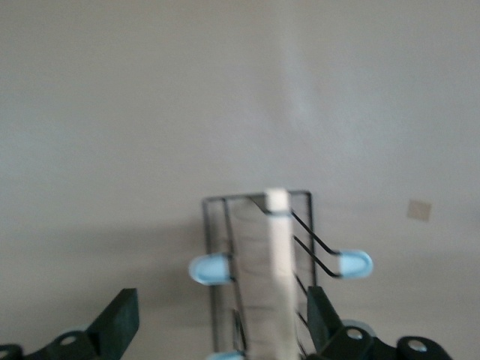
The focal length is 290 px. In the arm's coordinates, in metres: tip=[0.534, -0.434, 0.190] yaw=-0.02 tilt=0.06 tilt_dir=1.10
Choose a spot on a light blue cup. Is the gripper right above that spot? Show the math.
Light blue cup: at (208, 270)
Going straight down, the gripper lands at: (230, 228)
Gap right in the image ≈ -0.019 m
Gap up in the image ≈ -0.022 m
Image right, in the arm's axes = (cos(yaw), sin(yaw)) = (cos(-0.02), sin(-0.02)) = (1.000, -0.020)
Image up, in the arm's axes = (-sin(yaw), cos(yaw)) = (0.020, 1.000)
Move = gap right × image right + gap up × image up = -0.019 × (1.000, -0.020) + (-0.022) × (0.020, 1.000) = (-0.019, -0.022) m
Goal = tip + move = (0.534, -0.434) + (-0.019, -0.022) = (0.515, -0.456) m
Length of the move = √((-0.019)² + (-0.022)²) = 0.029 m
Lined up (within 0.02 m)? 0.029 ≥ 0.02, so no
